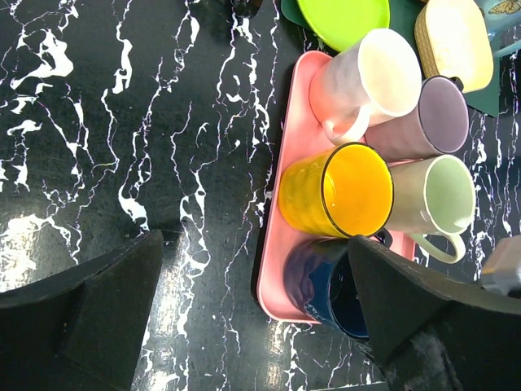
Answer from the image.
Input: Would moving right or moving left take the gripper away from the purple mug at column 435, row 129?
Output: left
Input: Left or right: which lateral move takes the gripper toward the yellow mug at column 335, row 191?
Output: right
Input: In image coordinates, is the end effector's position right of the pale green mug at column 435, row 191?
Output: nope
